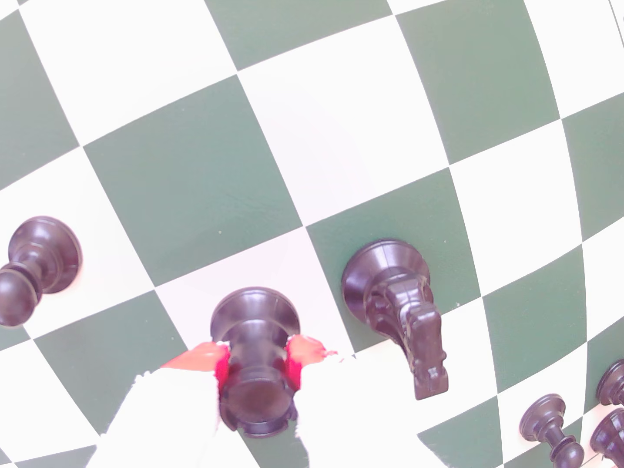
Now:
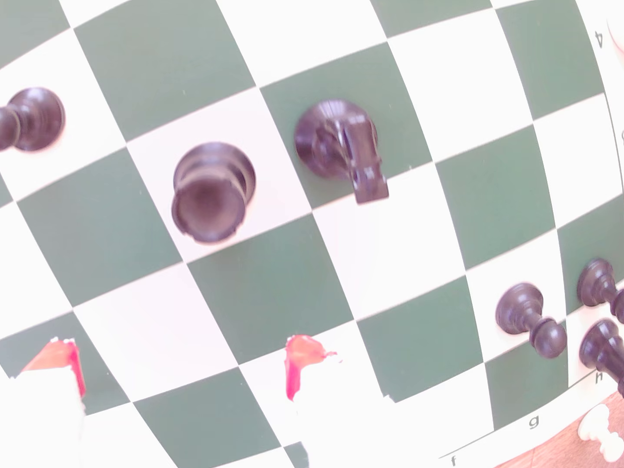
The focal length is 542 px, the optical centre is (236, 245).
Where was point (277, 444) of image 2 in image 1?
out of view
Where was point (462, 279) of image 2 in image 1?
[493, 400]
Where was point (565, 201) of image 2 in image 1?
[599, 314]
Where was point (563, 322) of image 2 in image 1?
[579, 422]
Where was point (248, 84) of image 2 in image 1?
[293, 224]
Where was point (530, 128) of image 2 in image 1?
[578, 248]
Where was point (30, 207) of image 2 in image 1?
[50, 346]
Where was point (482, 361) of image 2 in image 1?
[502, 463]
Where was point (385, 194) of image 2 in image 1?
[445, 384]
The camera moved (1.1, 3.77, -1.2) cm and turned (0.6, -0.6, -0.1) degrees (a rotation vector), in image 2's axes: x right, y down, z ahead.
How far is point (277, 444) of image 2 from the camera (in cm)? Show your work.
Match in image 1: out of view, so can't triangulate
Estimated depth ≈ 16.9 cm
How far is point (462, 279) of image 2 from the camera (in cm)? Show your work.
Match in image 1: (493, 400)
Lens distortion: too large to triangulate
Estimated depth ≈ 15.0 cm
